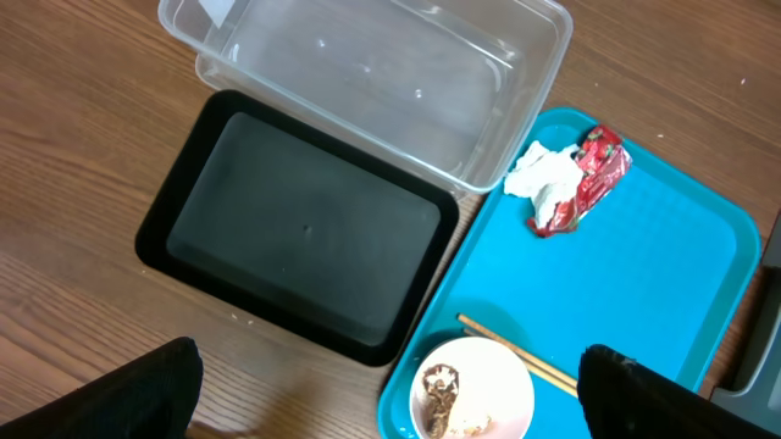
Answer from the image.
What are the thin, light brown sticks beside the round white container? Chopsticks
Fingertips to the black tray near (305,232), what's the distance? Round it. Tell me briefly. 0.33 m, roughly.
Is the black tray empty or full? The black tray is empty.
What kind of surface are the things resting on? A brown wood-grain surface
